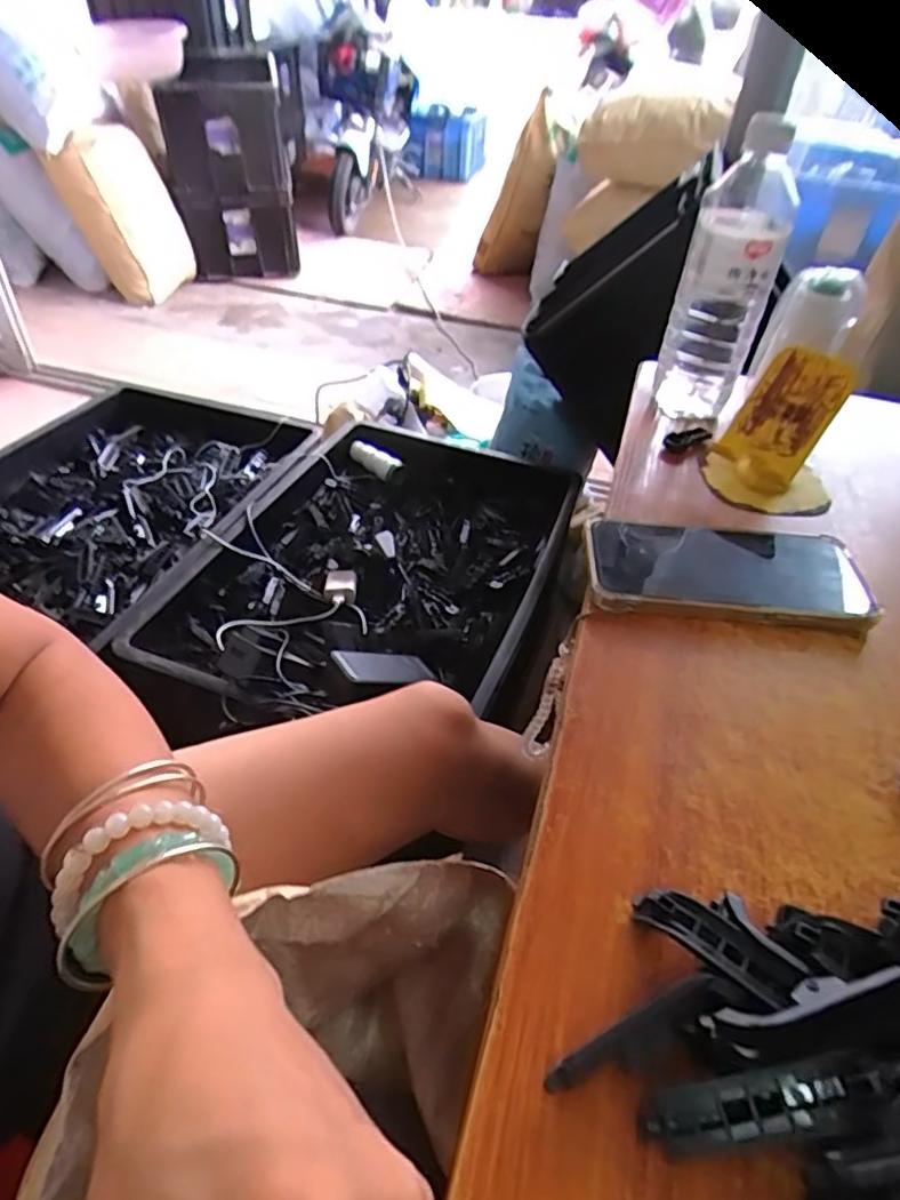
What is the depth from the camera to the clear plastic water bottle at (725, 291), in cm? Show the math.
Edge pixels: (773, 113), (677, 429)
Actual size parallel to the image plane ~ 26.0 cm
Size in the image = sqrt((773 - 677)**2 + (429 - 113)**2) = 330 px
Focal length ~ 660 px
Distance from the camera = focal length * actual size / size in the image = 660 * 26.0 / 330 = 52.0 cm
